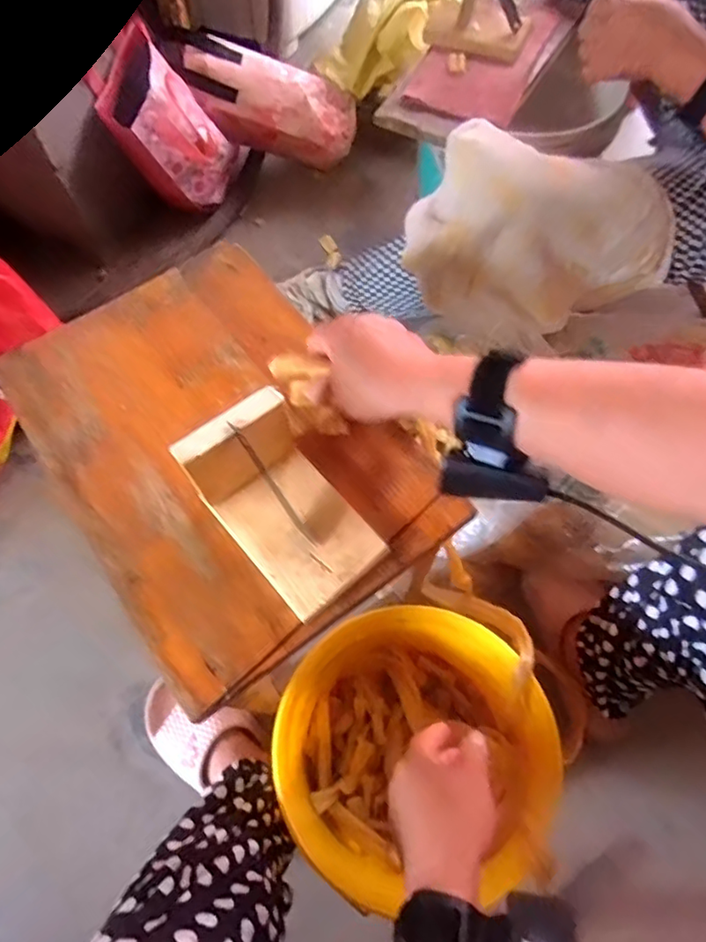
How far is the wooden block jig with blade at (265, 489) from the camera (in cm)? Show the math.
Endpoints: (218, 414), (343, 591)
True span ≈ 14.2 cm
Span in the image = √((343 − 218)² + (591 − 414)²) = 217 px
Focal length ≈ 580 px
Distance = focal length × true span ÷ span in the image = 580 × 14.2 ÷ 217 = 38.0 cm
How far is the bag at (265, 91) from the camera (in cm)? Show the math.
Endpoints: (174, 66), (355, 134)
True span ≈ 36.5 cm
Span in the image = √((355 − 174)² + (134 − 66)²) = 193 px
Distance = focal length × true span ÷ span in the image = 580 × 36.5 ÷ 193 = 109.7 cm
